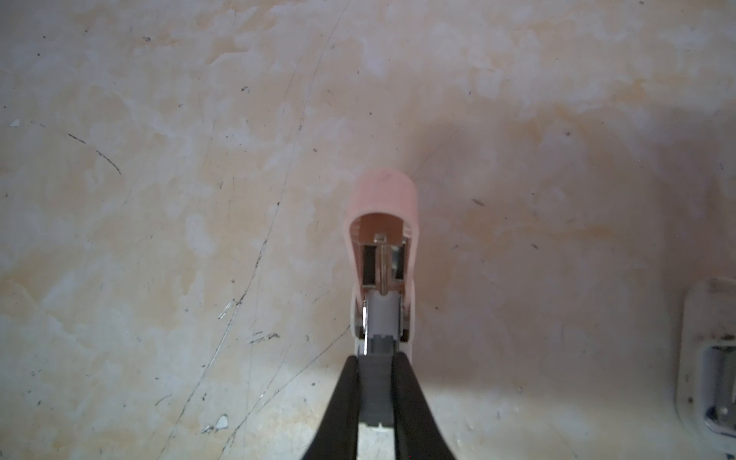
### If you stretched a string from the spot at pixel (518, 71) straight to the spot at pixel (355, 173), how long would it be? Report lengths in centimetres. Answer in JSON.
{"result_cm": 10.4}

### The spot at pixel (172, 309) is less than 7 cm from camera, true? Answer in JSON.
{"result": false}

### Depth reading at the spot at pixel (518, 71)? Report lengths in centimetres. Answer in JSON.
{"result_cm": 14.2}

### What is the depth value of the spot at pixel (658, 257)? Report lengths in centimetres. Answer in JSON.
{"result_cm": 12.4}

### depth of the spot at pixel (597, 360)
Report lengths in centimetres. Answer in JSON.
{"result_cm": 12.2}

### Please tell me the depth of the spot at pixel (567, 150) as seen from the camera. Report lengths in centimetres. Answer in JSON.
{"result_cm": 13.4}

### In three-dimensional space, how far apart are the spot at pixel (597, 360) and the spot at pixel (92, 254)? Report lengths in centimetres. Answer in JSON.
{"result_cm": 27.6}

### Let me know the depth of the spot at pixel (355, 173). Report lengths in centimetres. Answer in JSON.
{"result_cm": 14.3}

